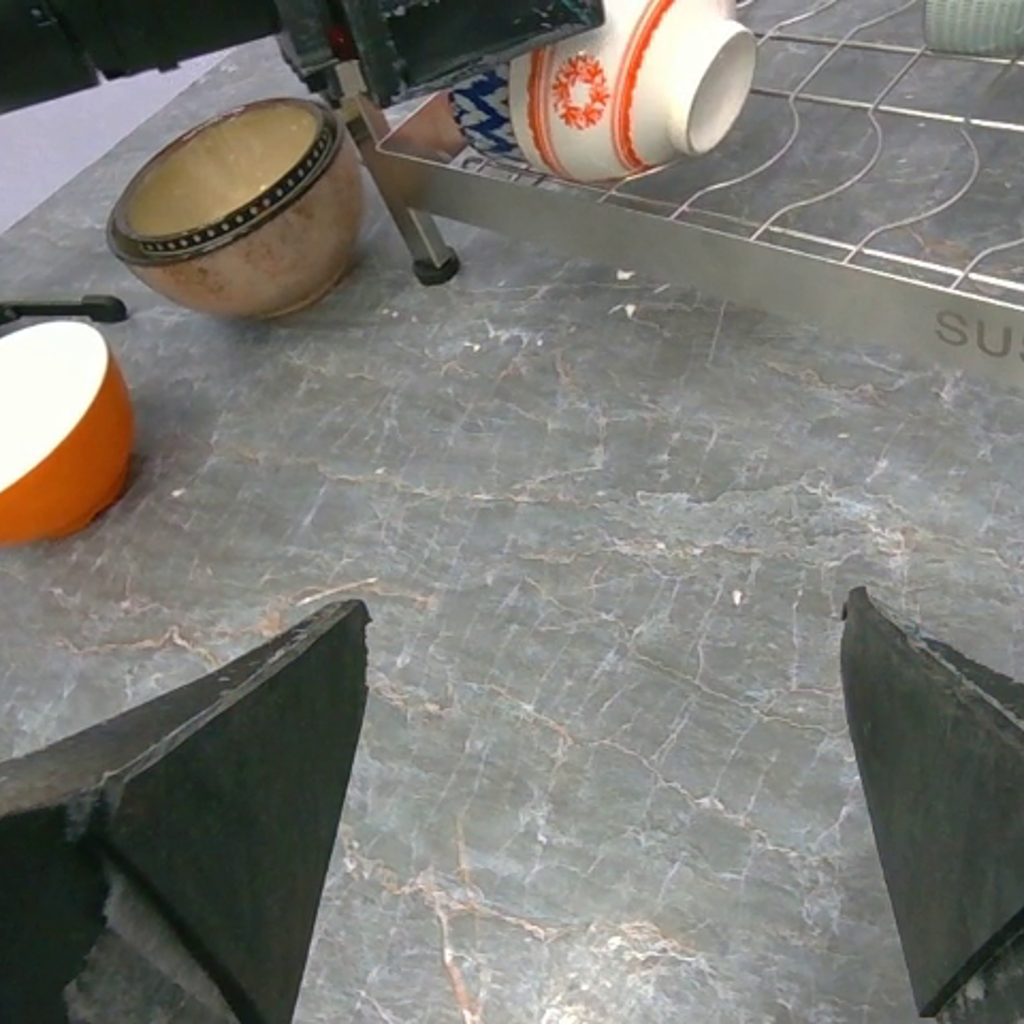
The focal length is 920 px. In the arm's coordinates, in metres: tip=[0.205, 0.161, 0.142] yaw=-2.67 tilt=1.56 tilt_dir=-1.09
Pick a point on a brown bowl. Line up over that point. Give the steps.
Brown bowl: pixel (248, 212)
Going straight down, the gripper lands at: (743, 873)
Offset right in the image ≈ -0.189 m
Offset up in the image ≈ 0.286 m
Image right, in the arm's axes = (cos(yaw), sin(yaw)) = (cos(-2.67), sin(-2.67)) = (-0.891, -0.454)
Image up, in the arm's axes = (-sin(yaw), cos(yaw)) = (0.454, -0.891)
Move = offset right × image right + offset up × image up = -0.189 × (-0.891, -0.454) + 0.286 × (0.454, -0.891) = (0.298, -0.169) m
Goal = tip + move = (0.205, 0.161) + (0.298, -0.169) = (0.503, -0.008) m
Distance to move = √(0.298² + (-0.169)²) = 0.343 m
Lined up to begin with (within 0.02 m)? 0.343 ≥ 0.02, so no
